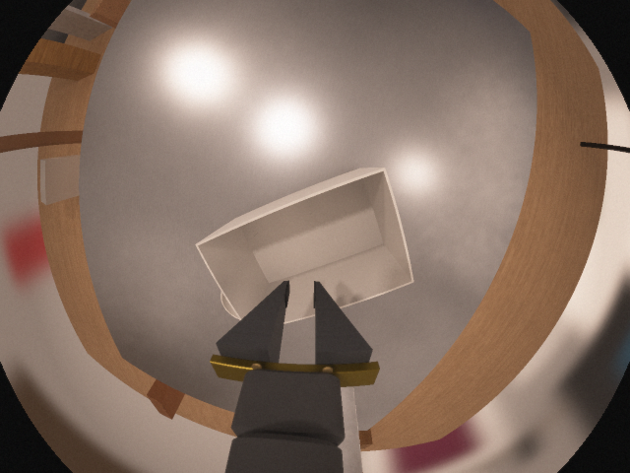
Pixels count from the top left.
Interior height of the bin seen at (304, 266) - 0.120 m
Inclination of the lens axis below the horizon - 72 deg
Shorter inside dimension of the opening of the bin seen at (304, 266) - 0.122 m
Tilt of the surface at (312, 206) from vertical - 90 deg
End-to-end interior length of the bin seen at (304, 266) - 0.204 m
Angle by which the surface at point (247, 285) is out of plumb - 0 deg
